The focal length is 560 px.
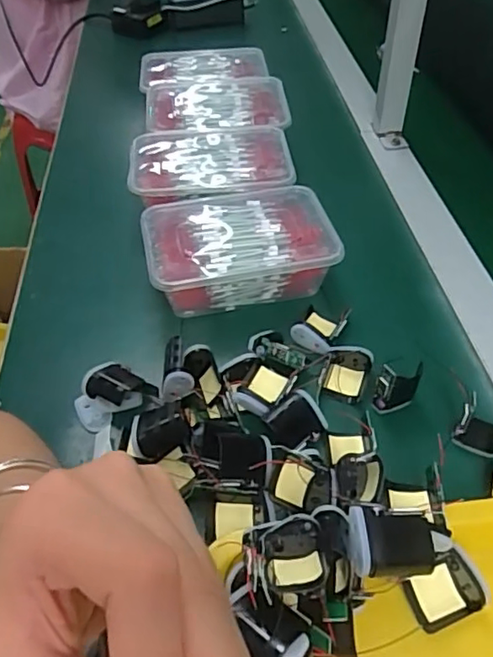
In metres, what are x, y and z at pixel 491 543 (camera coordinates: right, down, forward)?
(0.148, 0.129, 0.345)

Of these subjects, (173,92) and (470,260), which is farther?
(173,92)

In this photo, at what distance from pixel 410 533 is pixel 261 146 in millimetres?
423

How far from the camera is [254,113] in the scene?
2.063ft

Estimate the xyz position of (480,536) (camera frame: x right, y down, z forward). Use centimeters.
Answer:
(14.1, 12.5, 34.6)

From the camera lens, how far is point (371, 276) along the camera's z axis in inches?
21.28

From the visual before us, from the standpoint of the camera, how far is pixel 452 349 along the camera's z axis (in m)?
0.476

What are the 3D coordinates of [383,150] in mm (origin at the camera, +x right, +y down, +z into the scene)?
(170, -222, 684)

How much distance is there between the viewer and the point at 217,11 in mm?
933

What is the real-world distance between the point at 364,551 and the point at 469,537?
3.02 inches

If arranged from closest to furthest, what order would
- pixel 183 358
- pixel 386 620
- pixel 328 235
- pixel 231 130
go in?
pixel 386 620, pixel 183 358, pixel 328 235, pixel 231 130

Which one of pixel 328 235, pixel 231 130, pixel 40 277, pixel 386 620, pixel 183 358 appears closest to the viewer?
pixel 386 620

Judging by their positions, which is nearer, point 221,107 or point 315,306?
point 315,306

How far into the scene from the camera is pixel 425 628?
0.330 meters

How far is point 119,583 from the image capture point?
0.395ft

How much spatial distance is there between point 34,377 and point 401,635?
1.104ft

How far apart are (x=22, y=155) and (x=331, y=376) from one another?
1.248 metres

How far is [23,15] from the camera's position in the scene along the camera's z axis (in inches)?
43.81

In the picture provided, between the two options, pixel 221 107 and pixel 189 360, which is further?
pixel 221 107

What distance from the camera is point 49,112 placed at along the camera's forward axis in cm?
120.8

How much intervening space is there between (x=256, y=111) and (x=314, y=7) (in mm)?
564

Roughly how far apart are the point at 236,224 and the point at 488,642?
1.173 ft

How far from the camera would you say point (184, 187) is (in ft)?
1.780
